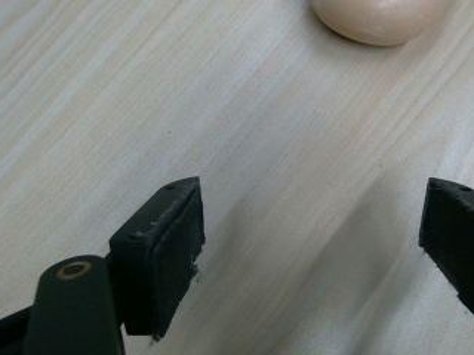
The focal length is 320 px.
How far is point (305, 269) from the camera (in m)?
0.120
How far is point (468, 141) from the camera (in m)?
0.127
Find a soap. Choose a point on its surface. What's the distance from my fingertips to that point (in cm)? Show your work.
Where the fingertips would meet: at (311, 199), depth ≈ 11.4 cm
Soap: at (376, 18), depth ≈ 11.4 cm
Ahead = object depth − fingertip depth = 11.4 − 11.4 = 0.0 cm
Right of the fingertips ≈ 2.3 cm
Down from the fingertips ≈ -6.4 cm
Total distance = √(ahead² + right² + down²) = √(0.0² + 2.3² + (-6.4)²) = 6.8 cm
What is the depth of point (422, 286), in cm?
11.9
